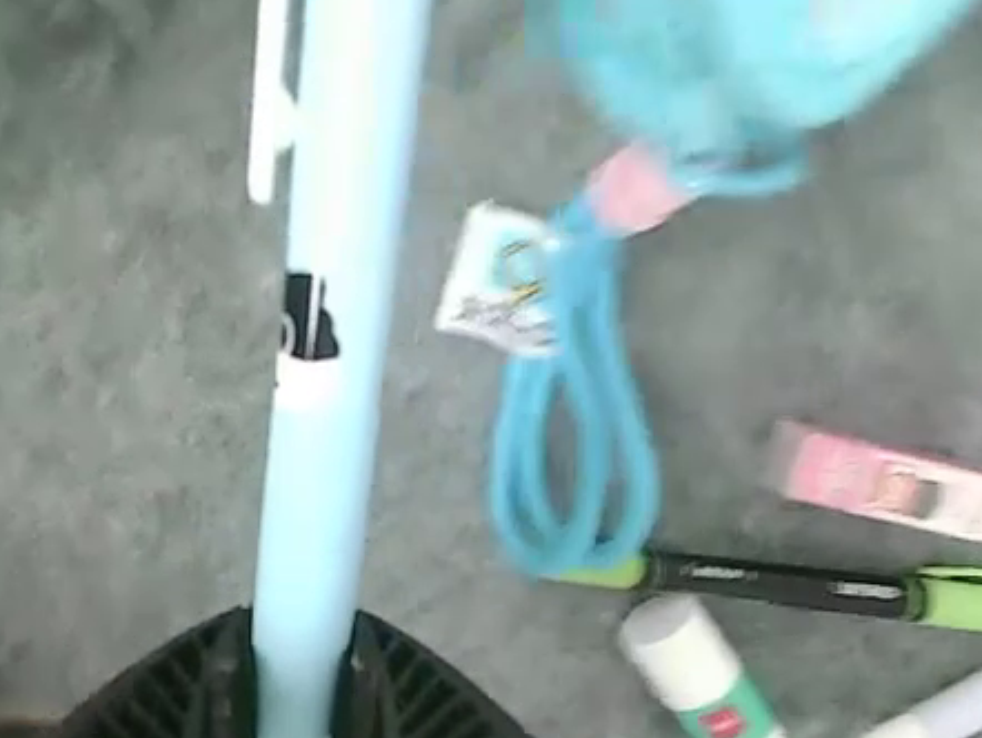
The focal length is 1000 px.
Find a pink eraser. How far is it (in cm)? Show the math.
Location: (832, 472)
Opposite edges: (892, 520), (909, 454)
Size in pixels = sqrt((909 - 892)**2 + (520 - 454)**2) = 68 px
Actual size ~ 1.6 cm
Distance from the camera = focal length * actual size / size in pixels = 1000 * 1.6 / 68 = 23.5 cm
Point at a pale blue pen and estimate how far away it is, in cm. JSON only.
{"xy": [349, 118], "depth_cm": 9.9}
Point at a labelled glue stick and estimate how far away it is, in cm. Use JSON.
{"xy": [669, 639], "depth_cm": 23.5}
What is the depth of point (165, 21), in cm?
20.2
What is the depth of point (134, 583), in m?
0.237
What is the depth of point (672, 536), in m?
0.245
